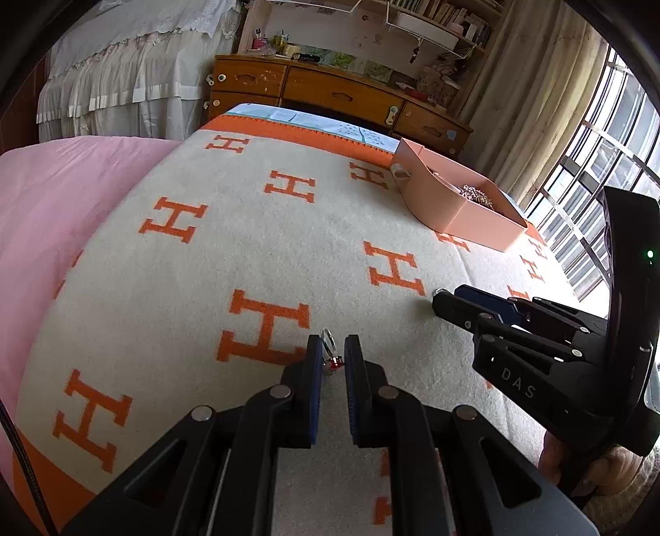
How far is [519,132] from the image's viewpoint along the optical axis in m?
0.583

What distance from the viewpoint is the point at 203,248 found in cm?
15.3

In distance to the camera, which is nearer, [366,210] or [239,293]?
[239,293]

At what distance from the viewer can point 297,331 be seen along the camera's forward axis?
0.136m

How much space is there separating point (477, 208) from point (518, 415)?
199mm

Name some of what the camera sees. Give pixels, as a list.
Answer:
- red-stone ring (330, 349)

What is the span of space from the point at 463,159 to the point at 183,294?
1.228m

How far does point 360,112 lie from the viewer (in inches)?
35.08

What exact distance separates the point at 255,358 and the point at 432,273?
0.508ft

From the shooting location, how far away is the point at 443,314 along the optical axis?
6.38 inches

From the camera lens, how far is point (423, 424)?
2.47 inches

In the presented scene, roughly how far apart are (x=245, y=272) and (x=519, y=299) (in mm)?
192

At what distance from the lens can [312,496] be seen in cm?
8.4

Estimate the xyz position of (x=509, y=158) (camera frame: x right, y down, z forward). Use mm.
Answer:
(630, -422, 639)

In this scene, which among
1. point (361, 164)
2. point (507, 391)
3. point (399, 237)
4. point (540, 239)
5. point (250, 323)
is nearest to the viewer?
point (507, 391)

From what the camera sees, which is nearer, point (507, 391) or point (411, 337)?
point (507, 391)

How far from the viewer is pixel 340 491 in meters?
0.088

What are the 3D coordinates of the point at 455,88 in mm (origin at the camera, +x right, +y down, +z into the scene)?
(630, -948, 873)
